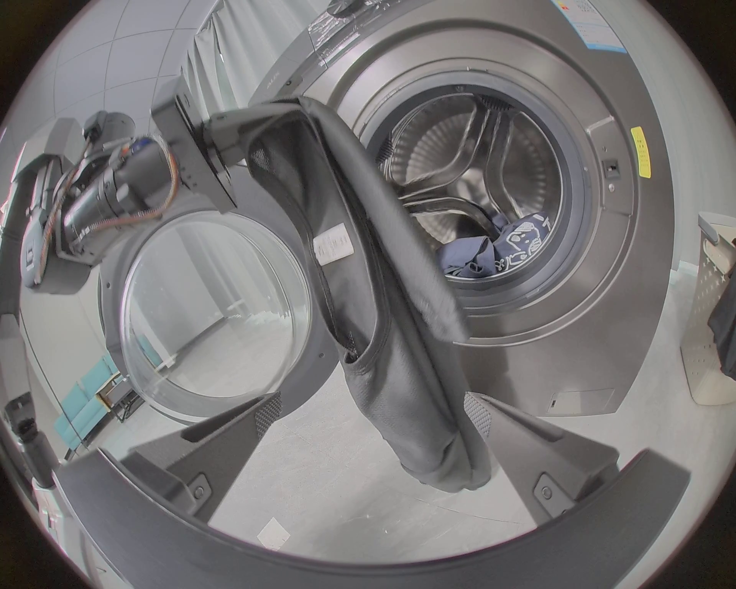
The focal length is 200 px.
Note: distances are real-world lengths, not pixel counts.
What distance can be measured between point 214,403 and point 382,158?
496mm

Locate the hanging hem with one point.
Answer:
[429, 445]

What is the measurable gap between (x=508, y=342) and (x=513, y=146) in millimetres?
439

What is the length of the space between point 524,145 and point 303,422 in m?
1.01

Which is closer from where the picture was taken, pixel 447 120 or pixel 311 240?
pixel 311 240

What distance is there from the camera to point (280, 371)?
0.31 meters

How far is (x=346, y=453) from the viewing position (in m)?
0.44

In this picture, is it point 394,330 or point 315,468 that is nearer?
point 394,330

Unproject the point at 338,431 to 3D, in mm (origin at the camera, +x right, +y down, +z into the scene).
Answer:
(-93, 410, 512)

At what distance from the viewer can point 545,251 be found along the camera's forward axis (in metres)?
0.23

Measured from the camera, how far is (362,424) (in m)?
0.51

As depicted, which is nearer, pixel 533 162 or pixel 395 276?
pixel 395 276

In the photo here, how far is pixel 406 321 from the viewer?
129mm

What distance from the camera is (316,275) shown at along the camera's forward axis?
157 mm

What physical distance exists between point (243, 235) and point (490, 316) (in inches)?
15.21

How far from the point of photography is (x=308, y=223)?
5.71 inches

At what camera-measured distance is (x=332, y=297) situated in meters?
0.15

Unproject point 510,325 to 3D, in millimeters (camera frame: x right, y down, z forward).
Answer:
(212, 49, 262)
